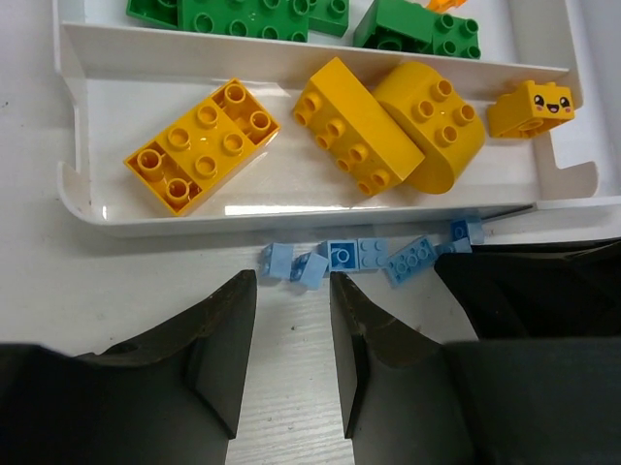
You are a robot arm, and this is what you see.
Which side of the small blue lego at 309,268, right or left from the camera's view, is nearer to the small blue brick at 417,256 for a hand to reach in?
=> right
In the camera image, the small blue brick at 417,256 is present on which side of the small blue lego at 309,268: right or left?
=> right
